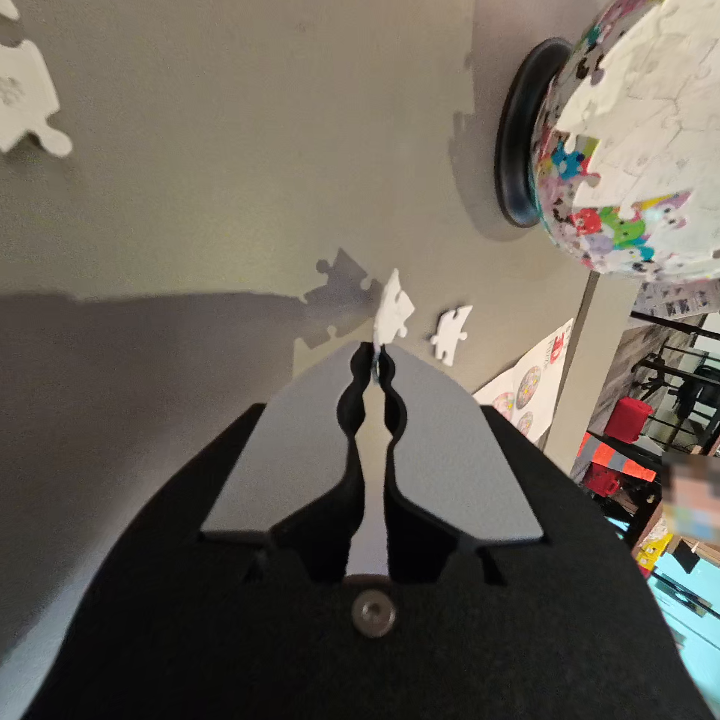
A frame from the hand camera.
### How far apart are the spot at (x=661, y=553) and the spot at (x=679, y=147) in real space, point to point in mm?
3233 millimetres

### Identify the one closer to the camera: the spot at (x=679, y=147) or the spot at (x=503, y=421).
the spot at (x=503, y=421)

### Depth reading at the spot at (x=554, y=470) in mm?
73 millimetres

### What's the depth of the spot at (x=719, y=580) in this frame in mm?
4301 millimetres

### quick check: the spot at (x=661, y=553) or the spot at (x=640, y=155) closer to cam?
the spot at (x=640, y=155)

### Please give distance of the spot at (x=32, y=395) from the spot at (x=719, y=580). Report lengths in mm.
7170 millimetres

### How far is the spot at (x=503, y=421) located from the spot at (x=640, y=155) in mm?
130 millimetres

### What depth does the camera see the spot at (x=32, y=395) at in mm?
105 millimetres

